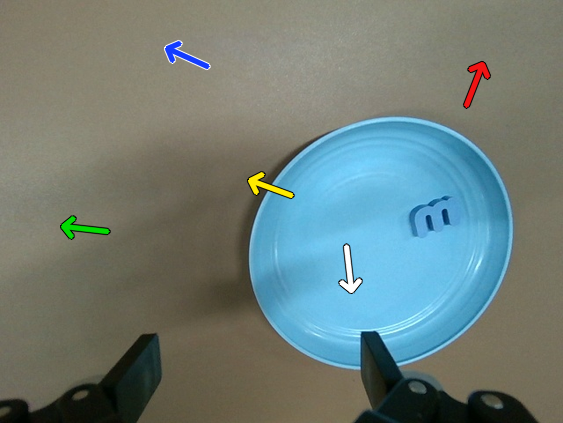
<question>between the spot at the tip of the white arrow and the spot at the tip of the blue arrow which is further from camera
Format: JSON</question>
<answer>{"result": "spot at the tip of the white arrow"}</answer>
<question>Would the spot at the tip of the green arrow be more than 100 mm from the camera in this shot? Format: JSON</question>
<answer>{"result": true}</answer>
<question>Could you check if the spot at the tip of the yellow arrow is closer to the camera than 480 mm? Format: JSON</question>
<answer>{"result": true}</answer>
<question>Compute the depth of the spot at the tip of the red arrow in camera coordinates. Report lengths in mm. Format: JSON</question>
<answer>{"result_mm": 242}</answer>
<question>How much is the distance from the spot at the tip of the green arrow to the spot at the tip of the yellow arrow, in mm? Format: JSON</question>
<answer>{"result_mm": 142}</answer>
